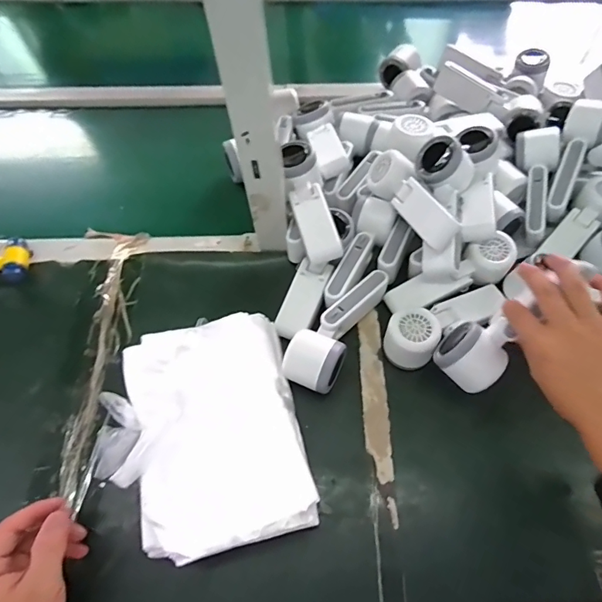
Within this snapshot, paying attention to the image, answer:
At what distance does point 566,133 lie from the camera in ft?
1.885

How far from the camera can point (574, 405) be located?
0.338 m

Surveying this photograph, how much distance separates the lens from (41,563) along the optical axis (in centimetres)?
34.9

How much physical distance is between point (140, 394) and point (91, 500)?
0.113 meters

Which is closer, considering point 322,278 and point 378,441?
point 378,441

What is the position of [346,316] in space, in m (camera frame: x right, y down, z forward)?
(0.052, 0.018, 0.481)

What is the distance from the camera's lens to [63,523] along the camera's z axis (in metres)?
0.370

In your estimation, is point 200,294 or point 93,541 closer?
point 93,541

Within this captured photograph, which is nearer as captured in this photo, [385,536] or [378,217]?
[385,536]

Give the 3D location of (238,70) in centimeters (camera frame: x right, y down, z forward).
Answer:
(-5.1, -19.6, 39.1)

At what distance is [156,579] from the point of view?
39.2cm

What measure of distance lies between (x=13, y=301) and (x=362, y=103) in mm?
566

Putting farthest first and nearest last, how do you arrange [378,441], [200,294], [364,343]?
[200,294], [364,343], [378,441]

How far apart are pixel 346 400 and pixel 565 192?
393 mm

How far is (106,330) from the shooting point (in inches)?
21.06

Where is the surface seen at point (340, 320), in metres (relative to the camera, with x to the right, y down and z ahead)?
(0.046, 0.023, 0.478)

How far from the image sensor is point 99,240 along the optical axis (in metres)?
0.622

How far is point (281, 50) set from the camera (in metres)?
1.016

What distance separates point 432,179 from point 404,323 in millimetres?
181

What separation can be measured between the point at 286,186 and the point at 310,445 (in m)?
0.303

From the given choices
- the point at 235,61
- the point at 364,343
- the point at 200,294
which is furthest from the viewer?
the point at 200,294

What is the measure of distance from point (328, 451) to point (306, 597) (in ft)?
0.440

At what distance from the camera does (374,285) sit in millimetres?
504
